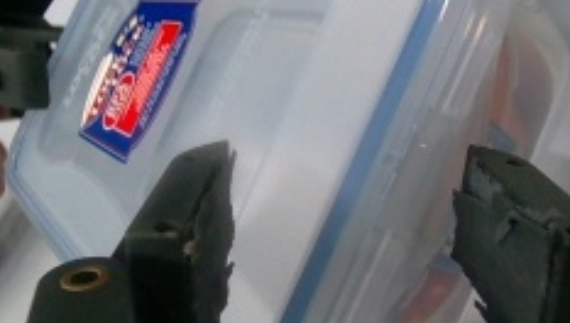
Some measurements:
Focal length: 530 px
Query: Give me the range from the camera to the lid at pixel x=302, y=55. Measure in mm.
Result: It's roughly 123 millimeters from the lens.
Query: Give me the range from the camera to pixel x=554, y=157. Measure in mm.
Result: It's roughly 141 millimeters from the lens.
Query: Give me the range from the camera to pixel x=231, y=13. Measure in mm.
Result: It's roughly 149 millimeters from the lens.
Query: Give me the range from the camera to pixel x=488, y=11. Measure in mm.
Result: It's roughly 101 millimeters from the lens.
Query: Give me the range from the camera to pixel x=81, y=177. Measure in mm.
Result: It's roughly 172 millimeters from the lens.
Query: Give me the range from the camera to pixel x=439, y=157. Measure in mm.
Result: It's roughly 90 millimeters from the lens.
